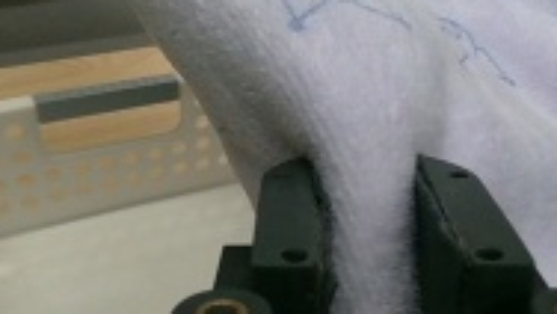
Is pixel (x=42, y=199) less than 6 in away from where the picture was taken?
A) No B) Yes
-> A)
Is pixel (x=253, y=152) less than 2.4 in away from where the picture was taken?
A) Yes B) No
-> B)
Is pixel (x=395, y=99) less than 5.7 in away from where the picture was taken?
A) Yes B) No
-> A)
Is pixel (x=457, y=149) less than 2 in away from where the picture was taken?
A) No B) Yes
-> A)
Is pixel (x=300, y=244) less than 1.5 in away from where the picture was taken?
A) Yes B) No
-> B)
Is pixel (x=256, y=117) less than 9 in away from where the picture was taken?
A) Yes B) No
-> A)
